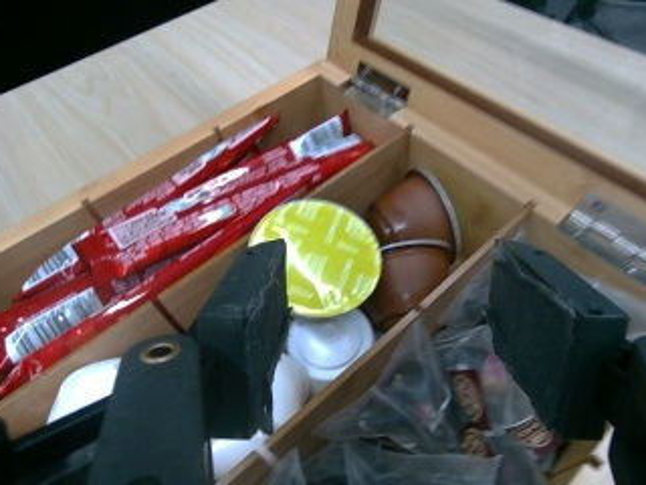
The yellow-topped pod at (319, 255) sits 17 cm from the camera.
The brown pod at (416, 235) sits 20 cm from the camera.
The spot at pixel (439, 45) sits 39 cm from the camera.
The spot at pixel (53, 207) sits 20 cm from the camera.
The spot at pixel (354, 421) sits 15 cm from the camera.
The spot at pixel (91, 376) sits 15 cm from the camera.
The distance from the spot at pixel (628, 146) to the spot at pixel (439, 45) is 18 cm.
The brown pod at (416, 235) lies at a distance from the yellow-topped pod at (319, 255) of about 5 cm.
